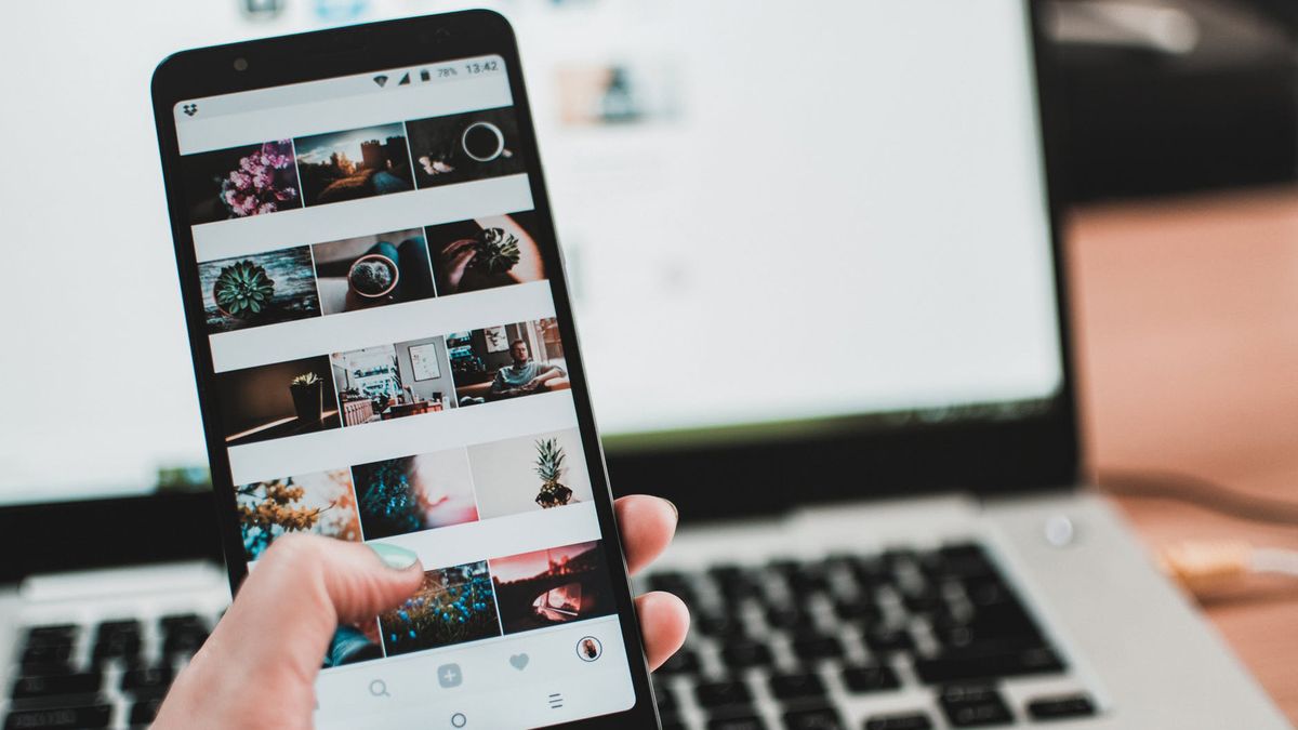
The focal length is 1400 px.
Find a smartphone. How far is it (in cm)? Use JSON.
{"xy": [401, 363], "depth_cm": 31.1}
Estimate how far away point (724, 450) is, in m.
0.405
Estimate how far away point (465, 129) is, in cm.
32.0
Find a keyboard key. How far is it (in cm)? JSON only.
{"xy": [987, 665], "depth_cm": 33.8}
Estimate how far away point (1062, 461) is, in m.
0.410
